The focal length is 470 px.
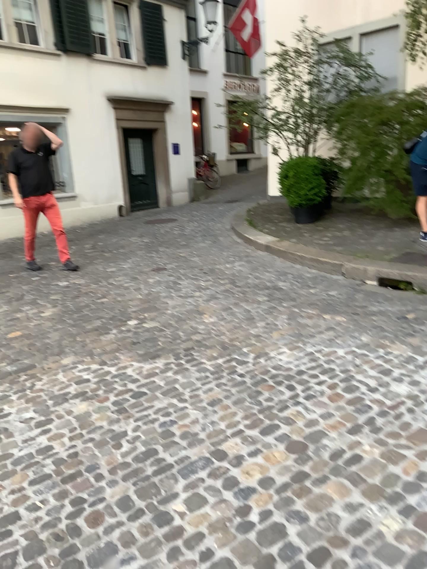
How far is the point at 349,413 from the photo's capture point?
2.56 m

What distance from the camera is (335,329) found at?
3.70 meters

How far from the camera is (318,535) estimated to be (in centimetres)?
181

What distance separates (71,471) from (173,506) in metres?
0.59

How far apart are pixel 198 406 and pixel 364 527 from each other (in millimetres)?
1168

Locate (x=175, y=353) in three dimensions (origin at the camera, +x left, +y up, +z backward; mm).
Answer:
(284, -519, -3484)

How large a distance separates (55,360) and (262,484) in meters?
2.00

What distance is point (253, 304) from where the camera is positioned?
174 inches

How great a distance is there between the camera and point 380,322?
3.77 meters

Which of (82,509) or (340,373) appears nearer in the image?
(82,509)

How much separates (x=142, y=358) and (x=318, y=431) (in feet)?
4.85

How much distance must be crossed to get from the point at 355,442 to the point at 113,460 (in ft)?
3.92

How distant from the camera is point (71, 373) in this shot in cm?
328

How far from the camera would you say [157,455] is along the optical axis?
2346 mm

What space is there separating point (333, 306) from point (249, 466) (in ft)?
7.52

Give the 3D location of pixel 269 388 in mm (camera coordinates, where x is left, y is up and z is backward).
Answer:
(-333, -646, -2887)

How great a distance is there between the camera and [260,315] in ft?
13.5

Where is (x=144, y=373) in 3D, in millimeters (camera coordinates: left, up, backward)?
(472, -613, -3211)

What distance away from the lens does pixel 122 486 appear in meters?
2.15
